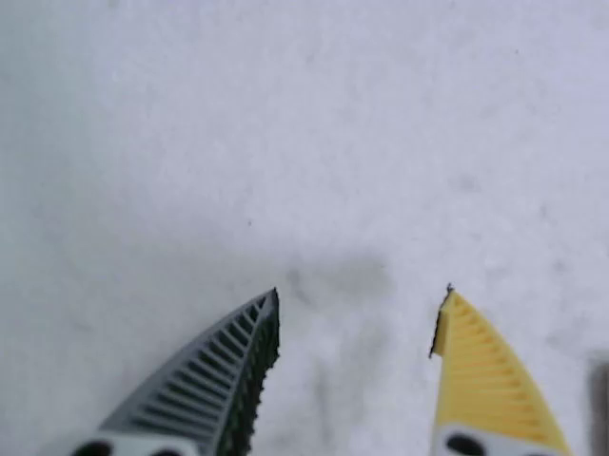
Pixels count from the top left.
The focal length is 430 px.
[request] Tell me how far into the scene pixel [457, 371] sits, measured from the camera. [millimeters] Reply in plain English.
[reply] About 101 millimeters.
[request] Find the depth of pixel [582, 283]. [millimeters] Reply in plain English.
[reply] Roughly 142 millimeters from the viewpoint.
[request] If I drew a straight line from pixel [281, 428] to pixel [218, 233], how long would it be? [millimeters] Reply in plain English.
[reply] It's about 67 millimeters.
[request] What's the depth to pixel [281, 428]? [millimeters] Reply in plain English.
[reply] It's 140 millimeters away.
[request] Can you estimate how far pixel [166, 66] is from pixel [66, 167]? [millimeters] Reply in plain English.
[reply] The distance is about 48 millimeters.
[request] Range to pixel [267, 227]? [millimeters] Reply in plain English.
[reply] Somewhere near 143 millimeters.
[request] dist pixel [582, 283] to pixel [457, 371]? [millimeters] Reply in plain English.
[reply] About 71 millimeters apart.
